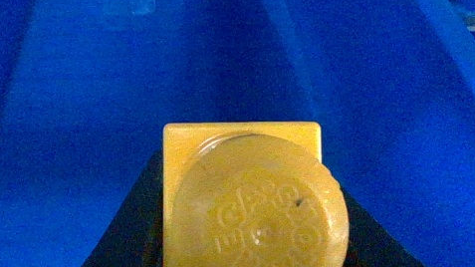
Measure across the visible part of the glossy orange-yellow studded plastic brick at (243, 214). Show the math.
Physical size ≈ 3.2 cm
Opposite edges: (162, 214), (348, 214)
Size in the image = 348 − 162 = 186 px
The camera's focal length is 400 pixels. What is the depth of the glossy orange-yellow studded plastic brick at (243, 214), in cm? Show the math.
Depth = focal length × physical size ÷ size in the image = 400 × 3.2 ÷ 186 = 6.9 cm
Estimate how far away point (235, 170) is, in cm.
6.5
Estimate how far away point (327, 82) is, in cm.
36.7
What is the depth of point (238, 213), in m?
0.063
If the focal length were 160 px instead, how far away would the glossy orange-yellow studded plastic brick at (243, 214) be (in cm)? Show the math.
Depth = focal length × physical size ÷ size in the image = 160 × 3.2 ÷ 186 = 2.8 cm
